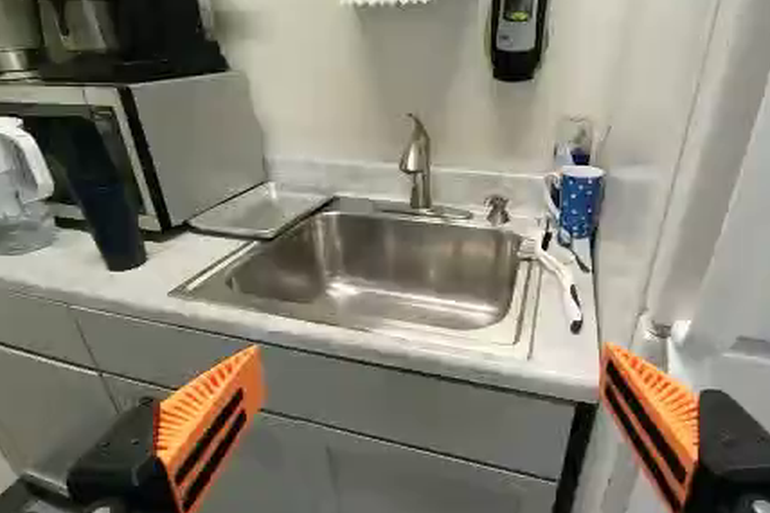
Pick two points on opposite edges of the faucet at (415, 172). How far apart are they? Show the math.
Real size: about 21.1 cm
Edges: (413, 114), (417, 209)
Size in the image = sqrt((417 - 413)^2 + (209 - 114)^2) = 95 px
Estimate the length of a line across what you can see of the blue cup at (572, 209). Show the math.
Real size: about 14.1 cm
Edges: (571, 236), (576, 166)
Size in the image = sqrt((576 - 571)^2 + (236 - 166)^2) = 70 px
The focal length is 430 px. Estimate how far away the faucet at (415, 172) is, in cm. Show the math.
Depth = focal length * real size / size in the image = 430 * 21.1 / 95 = 95.5 cm
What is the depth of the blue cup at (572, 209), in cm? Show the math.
Depth = focal length * real size / size in the image = 430 * 14.1 / 70 = 86.6 cm
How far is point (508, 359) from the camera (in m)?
0.570
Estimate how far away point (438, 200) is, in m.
1.069
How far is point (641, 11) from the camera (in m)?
0.644
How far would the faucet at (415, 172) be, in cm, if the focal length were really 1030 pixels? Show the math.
Depth = focal length * real size / size in the image = 1030 * 21.1 / 95 = 228.8 cm
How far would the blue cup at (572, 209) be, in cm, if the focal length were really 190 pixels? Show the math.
Depth = focal length * real size / size in the image = 190 * 14.1 / 70 = 38.3 cm
